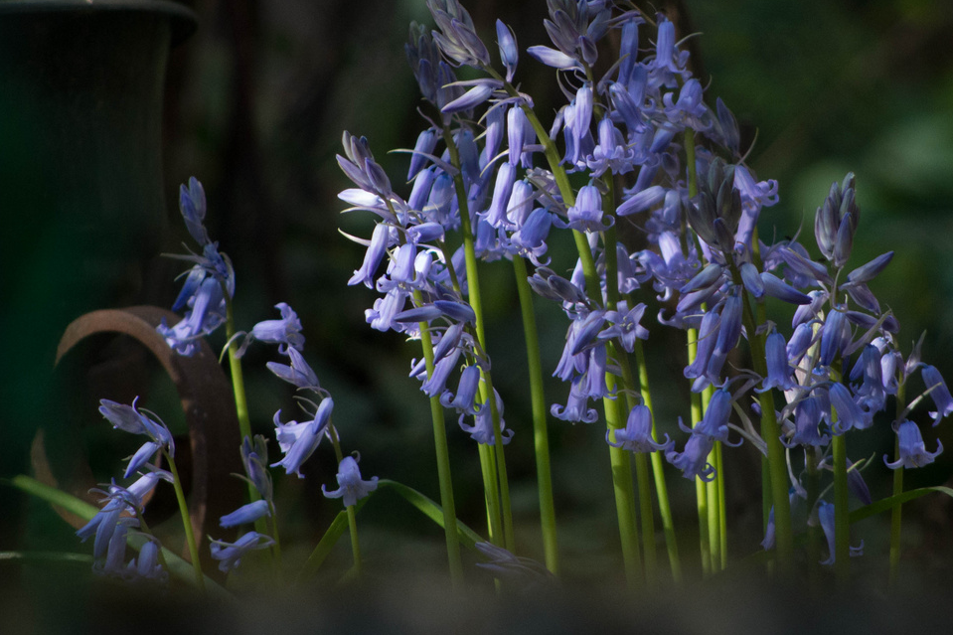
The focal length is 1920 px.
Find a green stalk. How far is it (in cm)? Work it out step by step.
Pixel: (609, 402)
Endpoints: (532, 111), (635, 577)
Span in the image = sqrt((635 - 532)^2 + (577 - 111)^2) = 477 px
Actual span: about 23.0 cm
Depth = focal length * actual span / span in the image = 1920 * 23.0 / 477 = 92.6 cm
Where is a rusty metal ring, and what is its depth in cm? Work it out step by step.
Pixel: (198, 410)
Endpoints: (100, 310), (231, 508)
Span in the image = sqrt((231 - 100)^2 + (508 - 310)^2) = 237 px
Actual span: about 12.3 cm
Depth = focal length * actual span / span in the image = 1920 * 12.3 / 237 = 99.6 cm
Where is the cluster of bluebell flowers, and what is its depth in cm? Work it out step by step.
Pixel: (612, 304)
Endpoints: (165, 323), (884, 310)
Span in the image = sqrt((884 - 165)^2 + (323 - 310)^2) = 719 px
Actual span: about 33.6 cm
Depth = focal length * actual span / span in the image = 1920 * 33.6 / 719 = 89.7 cm
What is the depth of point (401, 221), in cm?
90.1
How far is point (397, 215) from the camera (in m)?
0.901
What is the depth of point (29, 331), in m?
0.555
